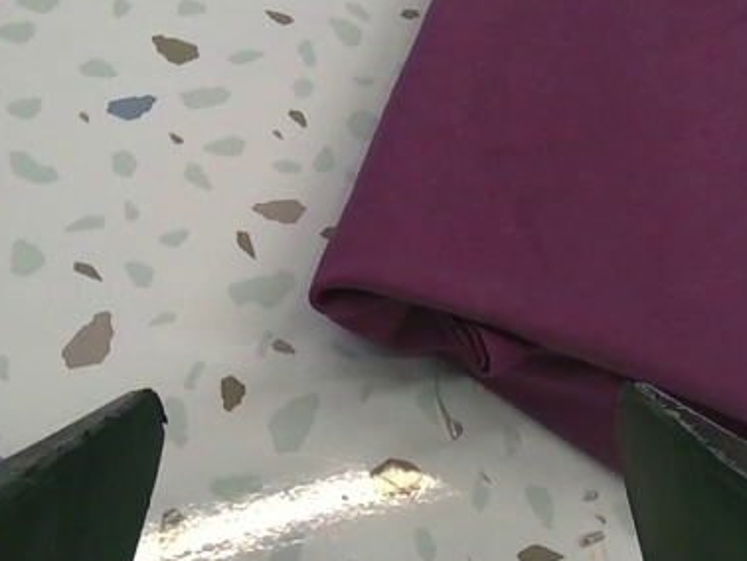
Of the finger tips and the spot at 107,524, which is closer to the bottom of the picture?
the spot at 107,524
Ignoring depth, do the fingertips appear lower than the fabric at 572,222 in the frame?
yes
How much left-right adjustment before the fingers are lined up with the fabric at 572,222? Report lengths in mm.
59 mm to the right
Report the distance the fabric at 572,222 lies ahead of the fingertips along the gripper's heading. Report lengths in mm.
~118 mm
